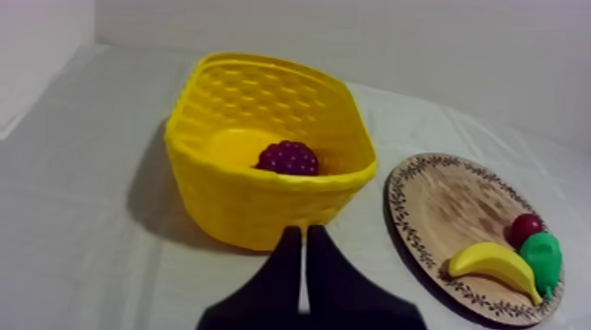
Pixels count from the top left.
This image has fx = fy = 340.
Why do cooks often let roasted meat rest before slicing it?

Resting helps the meat hold on to more of its juices when it is cut.

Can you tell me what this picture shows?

A dark gripper points toward a yellow basket holding a purple berry-like toy, next to a round patterned plate with a toy banana, a red round item and a green item on it.

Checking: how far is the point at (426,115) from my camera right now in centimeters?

69.3 cm

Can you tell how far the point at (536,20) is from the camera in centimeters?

62.1 cm

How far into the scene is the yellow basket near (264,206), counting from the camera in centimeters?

27.2 cm

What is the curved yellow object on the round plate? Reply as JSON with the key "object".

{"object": "banana"}

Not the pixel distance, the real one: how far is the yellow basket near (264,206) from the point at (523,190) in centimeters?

56.7 cm

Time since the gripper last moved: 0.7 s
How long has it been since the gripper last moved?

It has been 0.7 s since the gripper last moved.

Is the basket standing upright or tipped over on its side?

Standing upright

